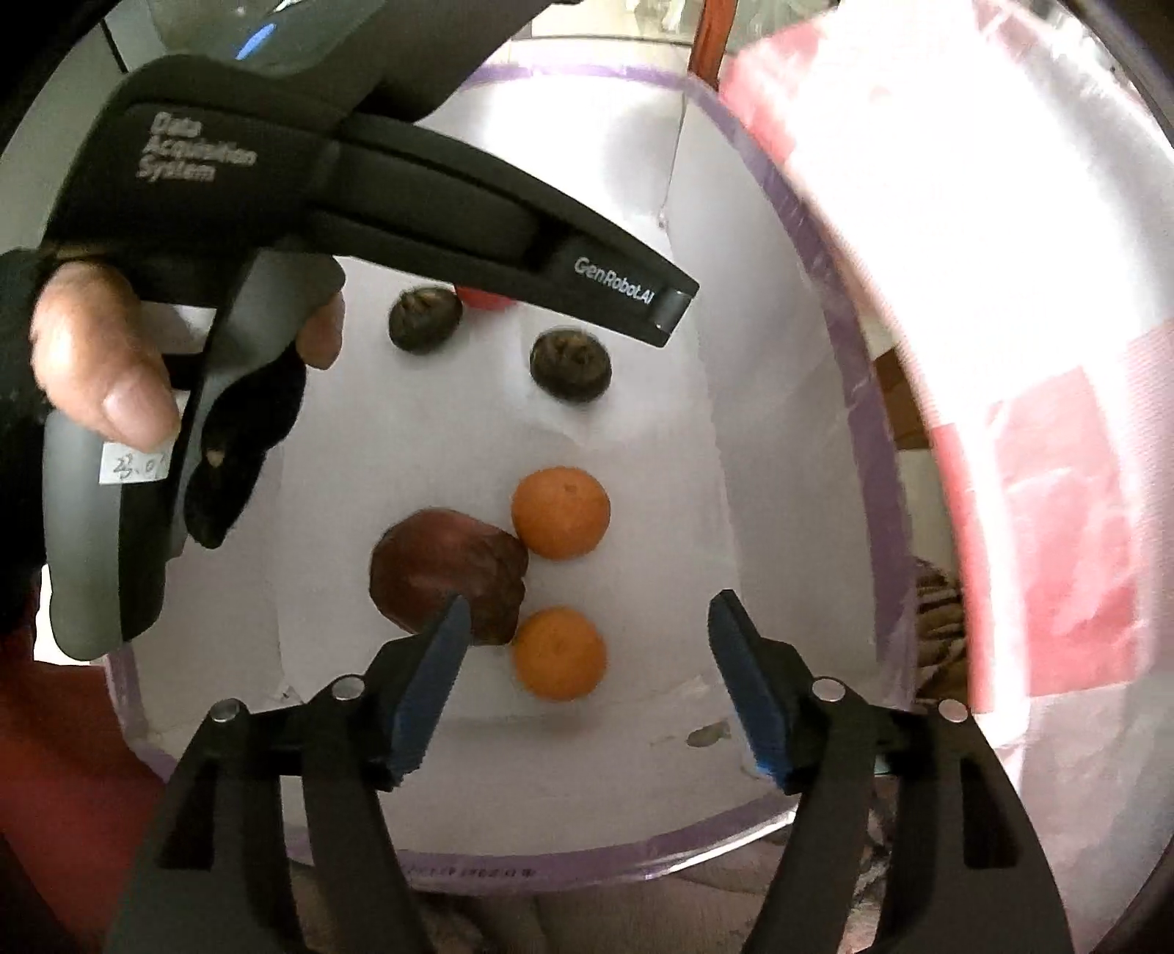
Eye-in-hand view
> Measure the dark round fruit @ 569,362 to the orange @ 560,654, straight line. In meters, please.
My estimate is 0.142 m.
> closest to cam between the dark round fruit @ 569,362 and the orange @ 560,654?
The orange is closest.
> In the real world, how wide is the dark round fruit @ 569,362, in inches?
Approximately 1.7 in.
